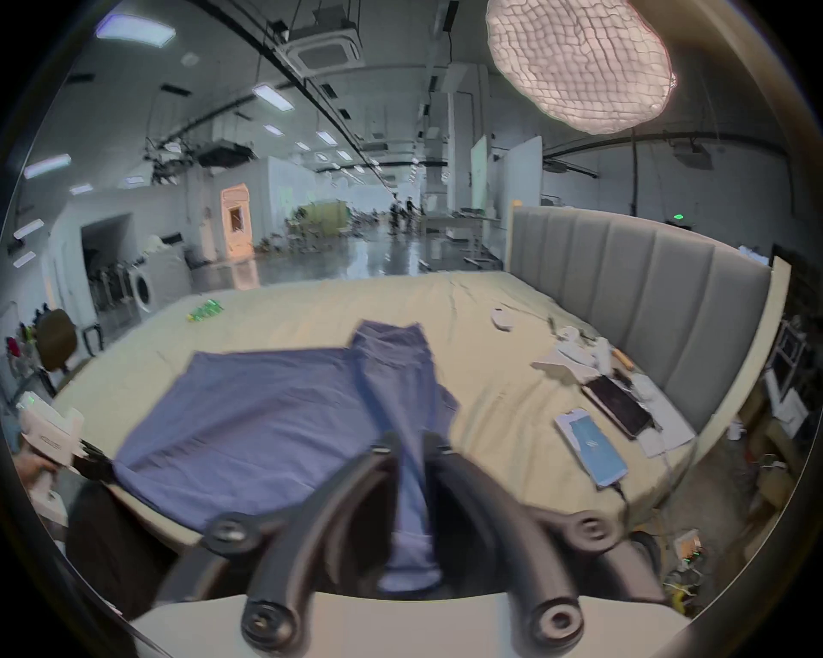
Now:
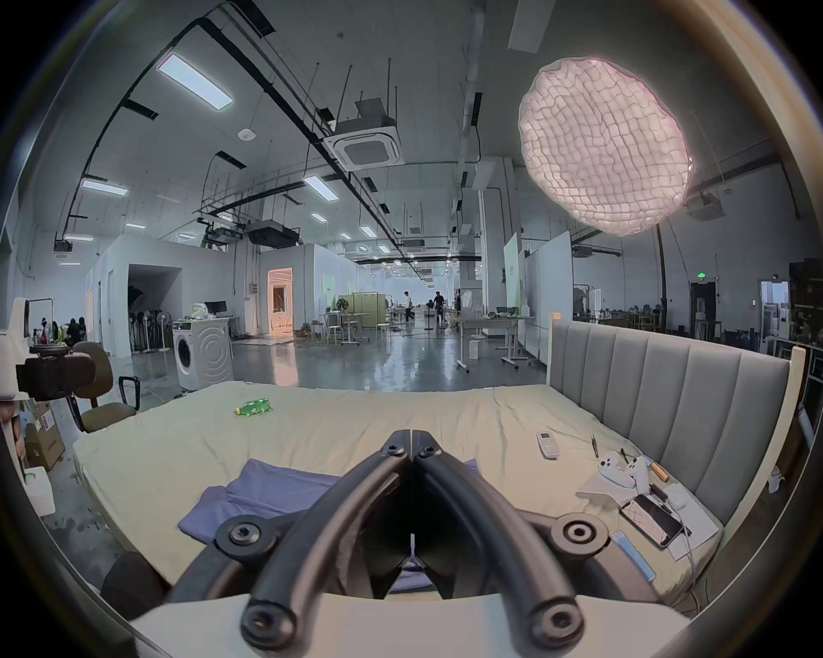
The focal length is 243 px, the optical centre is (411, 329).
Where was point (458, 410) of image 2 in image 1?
[409, 288]
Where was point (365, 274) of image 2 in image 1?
[325, 183]
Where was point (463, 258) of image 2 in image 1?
[429, 163]
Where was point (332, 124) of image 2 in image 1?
[285, 34]
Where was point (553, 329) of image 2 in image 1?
[513, 215]
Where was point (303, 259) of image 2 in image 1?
[258, 174]
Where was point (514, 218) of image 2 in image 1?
[486, 125]
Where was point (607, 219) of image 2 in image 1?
[577, 116]
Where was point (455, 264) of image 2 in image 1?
[421, 170]
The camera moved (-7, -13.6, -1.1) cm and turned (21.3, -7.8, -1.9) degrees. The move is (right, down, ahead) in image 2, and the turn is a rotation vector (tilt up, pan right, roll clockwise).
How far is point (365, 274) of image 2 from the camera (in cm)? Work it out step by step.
In image 1: (325, 183)
Lens distortion: too large to triangulate
Depth ≈ 764.2 cm
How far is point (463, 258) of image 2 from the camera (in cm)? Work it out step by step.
In image 1: (429, 163)
Lens distortion: too large to triangulate
Depth ≈ 751.8 cm
